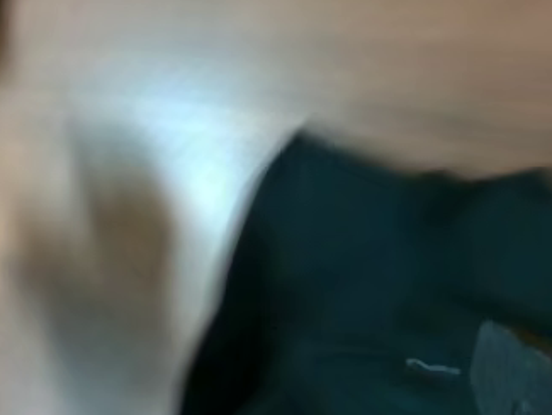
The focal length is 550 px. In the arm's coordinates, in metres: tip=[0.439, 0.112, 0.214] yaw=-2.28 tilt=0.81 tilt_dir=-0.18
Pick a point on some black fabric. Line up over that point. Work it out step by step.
Black fabric: at (386, 257)
Spot straight below the gripper: (420, 306)
Error right in the picture: about -0.017 m
Error up in the picture: about 0.025 m
Picture right, in the arm's axes = (cos(yaw), sin(yaw)) = (cos(-2.28), sin(-2.28)) = (-0.651, -0.759)
Picture up, in the arm's axes = (-sin(yaw), cos(yaw)) = (0.759, -0.651)
Move = error right * picture right + error up * picture up = -0.017 * (-0.651, -0.759) + 0.025 * (0.759, -0.651) = (0.030, -0.003) m
Target = tip + move = (0.439, 0.112) + (0.030, -0.003) = (0.469, 0.109) m
Distance to move = sqrt(0.030^2 + (-0.003)^2) = 0.030 m
Lined up already (within 0.02 m)? 0.030 >= 0.02, so no
